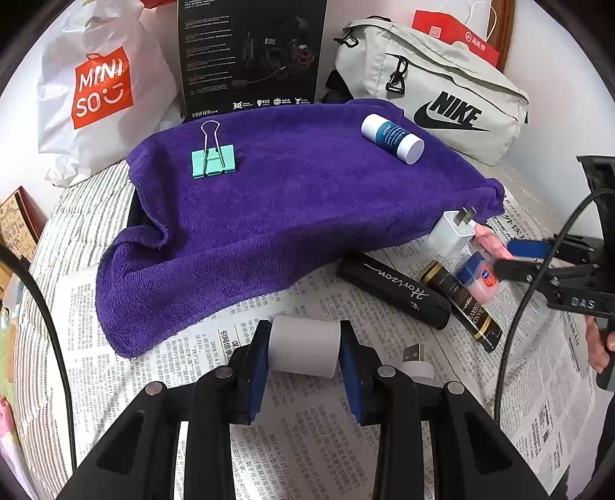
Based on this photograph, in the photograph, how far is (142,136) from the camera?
0.745 ft

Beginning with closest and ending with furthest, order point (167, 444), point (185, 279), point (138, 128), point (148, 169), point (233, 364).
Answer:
point (167, 444), point (233, 364), point (185, 279), point (148, 169), point (138, 128)

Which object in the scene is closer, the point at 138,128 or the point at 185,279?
the point at 185,279

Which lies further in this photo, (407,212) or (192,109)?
(192,109)

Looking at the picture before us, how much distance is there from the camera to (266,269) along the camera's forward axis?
12.5 centimetres

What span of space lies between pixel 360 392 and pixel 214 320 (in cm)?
9.4

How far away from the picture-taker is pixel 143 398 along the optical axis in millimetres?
55

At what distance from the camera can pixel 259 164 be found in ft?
0.694

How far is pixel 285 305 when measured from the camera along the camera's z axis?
13.8cm

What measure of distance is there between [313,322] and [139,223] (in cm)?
12.9

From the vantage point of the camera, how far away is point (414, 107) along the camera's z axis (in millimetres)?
271

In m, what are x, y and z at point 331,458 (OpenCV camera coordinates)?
(0.013, 0.093, 0.087)

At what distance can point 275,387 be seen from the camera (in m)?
0.110

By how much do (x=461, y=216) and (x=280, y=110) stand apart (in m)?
0.229

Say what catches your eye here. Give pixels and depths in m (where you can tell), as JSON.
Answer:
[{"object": "black headphone box", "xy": [250, 58]}, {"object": "grey waist bag", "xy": [441, 92], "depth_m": 0.239}, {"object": "dark gold-banded tube", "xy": [460, 305], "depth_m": 0.132}, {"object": "purple towel", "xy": [288, 200], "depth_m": 0.183}, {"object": "white plug adapter", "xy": [451, 232], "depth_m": 0.153}, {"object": "newspaper", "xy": [307, 441], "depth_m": 0.093}]

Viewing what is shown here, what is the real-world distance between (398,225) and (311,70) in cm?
31.2

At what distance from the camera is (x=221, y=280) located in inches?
4.63

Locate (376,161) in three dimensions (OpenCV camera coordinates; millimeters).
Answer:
(79, -116, 233)
